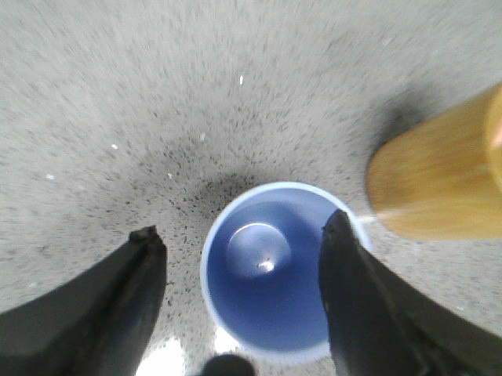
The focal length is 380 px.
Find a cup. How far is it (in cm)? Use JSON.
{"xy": [262, 246], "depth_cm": 24.6}
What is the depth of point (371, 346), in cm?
8.3
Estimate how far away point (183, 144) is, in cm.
28.0
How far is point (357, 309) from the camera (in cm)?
9.1
